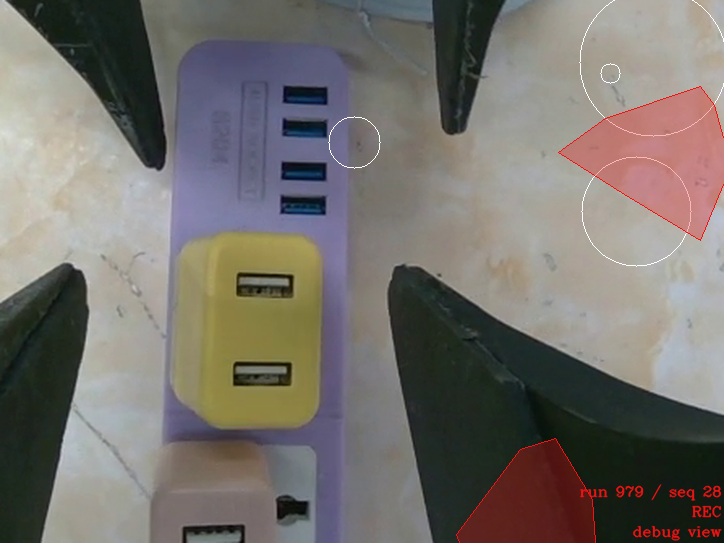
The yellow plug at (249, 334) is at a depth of 143 mm.
